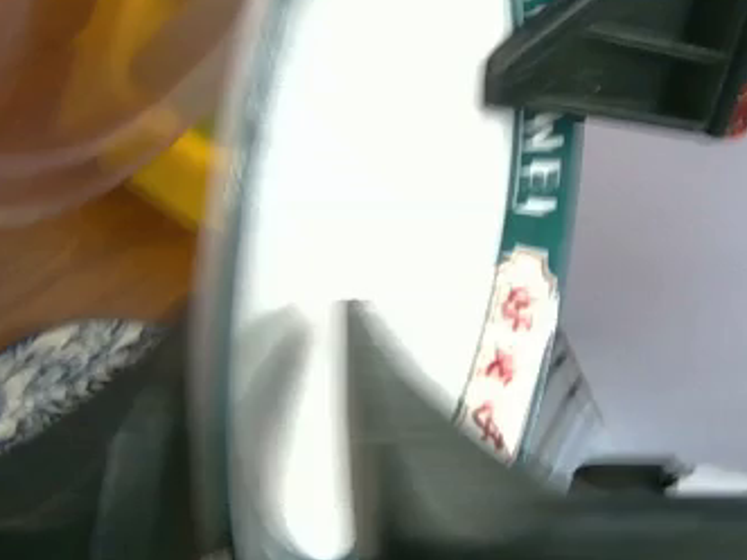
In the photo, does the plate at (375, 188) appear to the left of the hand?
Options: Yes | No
No

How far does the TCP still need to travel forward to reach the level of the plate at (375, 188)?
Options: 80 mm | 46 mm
46 mm

